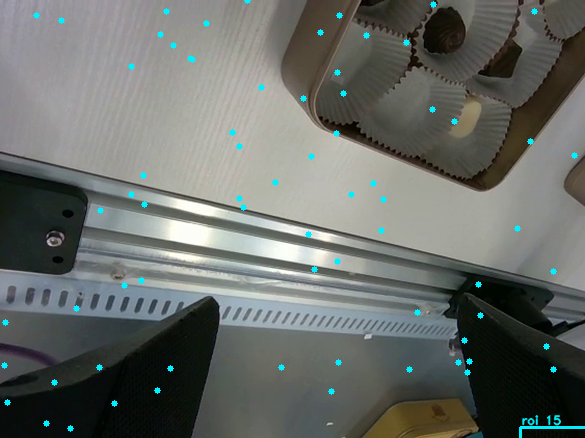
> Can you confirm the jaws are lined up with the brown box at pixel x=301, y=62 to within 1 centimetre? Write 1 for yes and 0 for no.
0
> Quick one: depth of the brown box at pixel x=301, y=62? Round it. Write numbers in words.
Twenty-three centimetres
